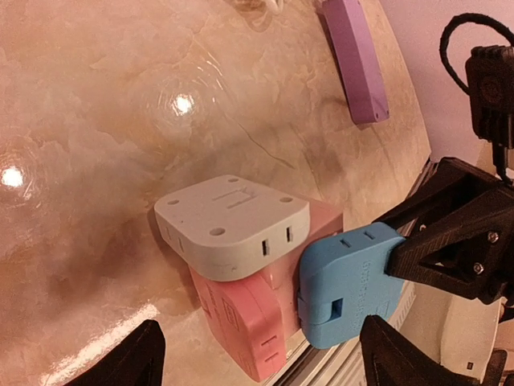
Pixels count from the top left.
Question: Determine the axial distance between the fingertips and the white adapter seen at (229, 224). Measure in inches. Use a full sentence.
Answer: Moving straight along its axis, the tool tip reaches the level of the white adapter seen at (229, 224) after 1.2 in.

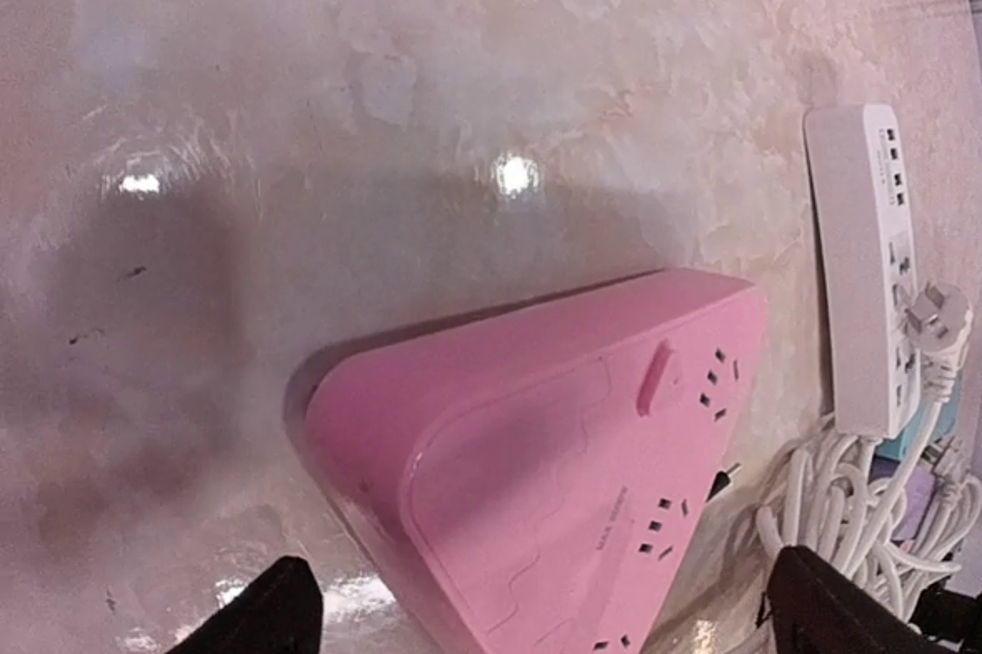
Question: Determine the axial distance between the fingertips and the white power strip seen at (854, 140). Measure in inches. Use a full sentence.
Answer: Moving straight along its axis, the tool tip reaches the level of the white power strip seen at (854, 140) after 6.7 in.

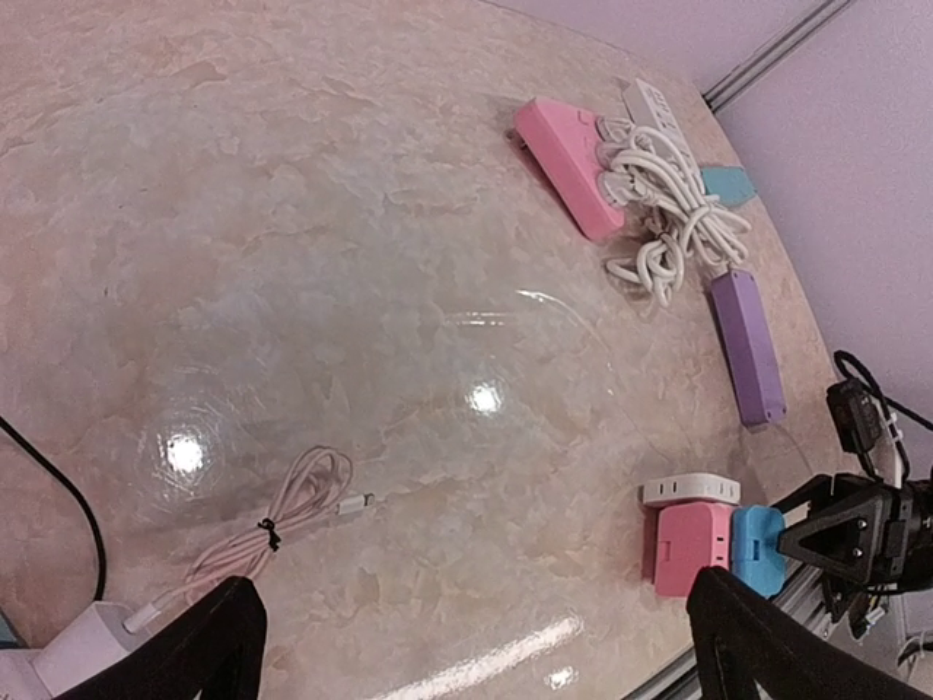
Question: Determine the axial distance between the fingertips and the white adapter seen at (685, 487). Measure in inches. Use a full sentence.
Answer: Moving straight along its axis, the tool tip reaches the level of the white adapter seen at (685, 487) after 7.3 in.

